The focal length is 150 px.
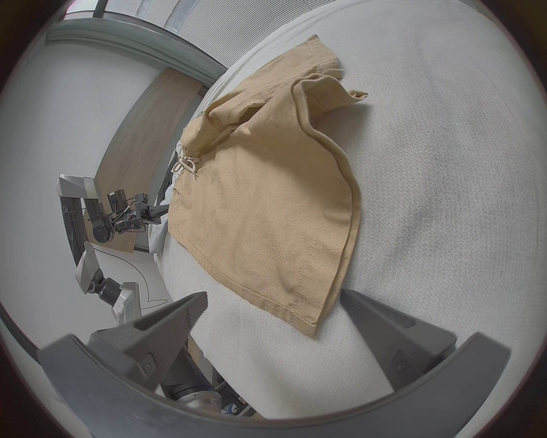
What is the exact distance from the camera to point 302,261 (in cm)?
9.3

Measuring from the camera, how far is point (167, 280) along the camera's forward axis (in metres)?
0.338

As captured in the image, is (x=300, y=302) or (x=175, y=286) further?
(x=175, y=286)

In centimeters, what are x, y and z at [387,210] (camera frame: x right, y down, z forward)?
(6.1, -0.5, 6.6)

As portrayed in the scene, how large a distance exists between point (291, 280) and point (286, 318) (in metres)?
0.028

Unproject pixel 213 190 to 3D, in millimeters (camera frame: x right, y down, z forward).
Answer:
(-97, -47, 229)

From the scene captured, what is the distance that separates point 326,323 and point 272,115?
0.455 ft

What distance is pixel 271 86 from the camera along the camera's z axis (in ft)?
0.425

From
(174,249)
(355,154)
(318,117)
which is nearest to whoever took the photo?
(355,154)

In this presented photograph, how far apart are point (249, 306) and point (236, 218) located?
0.090 metres

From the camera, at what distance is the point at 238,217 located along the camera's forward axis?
0.159 metres

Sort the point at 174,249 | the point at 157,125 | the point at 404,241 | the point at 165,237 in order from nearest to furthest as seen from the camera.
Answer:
the point at 404,241 → the point at 174,249 → the point at 165,237 → the point at 157,125

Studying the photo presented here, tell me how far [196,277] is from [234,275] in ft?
0.360

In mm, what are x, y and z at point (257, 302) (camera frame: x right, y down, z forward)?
(-12, 67, 110)

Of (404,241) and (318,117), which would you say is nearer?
(404,241)

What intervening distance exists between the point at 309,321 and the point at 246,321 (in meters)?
0.065

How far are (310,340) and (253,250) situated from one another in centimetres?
8.2

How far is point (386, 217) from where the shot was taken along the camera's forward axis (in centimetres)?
6.6

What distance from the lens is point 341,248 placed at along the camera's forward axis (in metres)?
0.077

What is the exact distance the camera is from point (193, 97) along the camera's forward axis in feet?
3.091

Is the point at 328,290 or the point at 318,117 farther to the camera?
the point at 318,117

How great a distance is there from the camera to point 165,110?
811 millimetres

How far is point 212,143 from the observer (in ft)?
0.852
